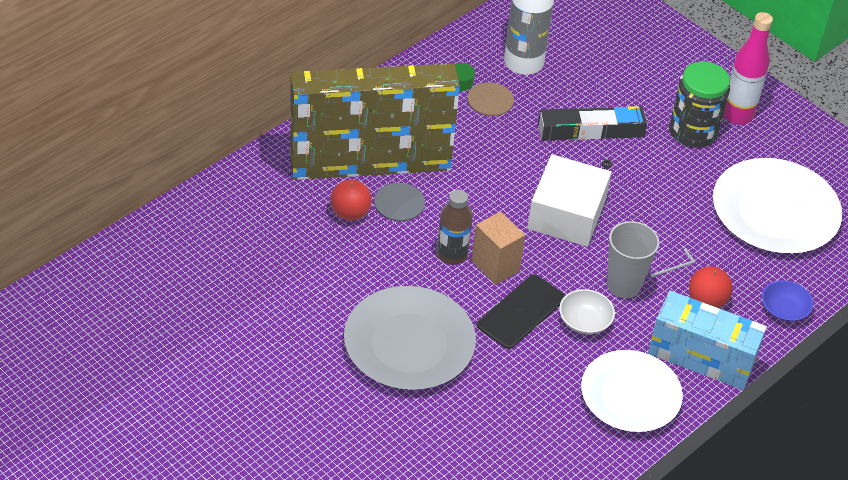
I'd like to know which is nearer the camera: the spot at pixel 478,32 or the bottle at pixel 455,229. Tell me briefly.
=> That's the bottle at pixel 455,229.
Let me check the distance from the plate at pixel 631,390 to the spot at pixel 478,32. [m] Tell me briefly.
=> Approximately 0.87 meters.
At what distance from the camera does the spot at pixel 788,81 appear? [m] Tell me briefly.
=> It's 4.59 meters away.
please estimate depth for the plate at pixel 631,390
[m] Tell me briefly.
=> Roughly 2.80 meters.
Is the box at pixel 498,247 more distant from the camera than 4 meters? True or false?
=> False.
If I'm looking through this camera, how far away is the cup at pixel 630,257? [m] Tell me briefly.
=> Approximately 2.84 meters.
How far off is the bottle at pixel 455,229 from the spot at pixel 699,346? [m] Tell me briefly.
=> Around 0.44 meters, point to point.
Depth check: is the spot at pixel 502,105 in front of the spot at pixel 699,346 from the camera's point of view? True or false?
=> False.
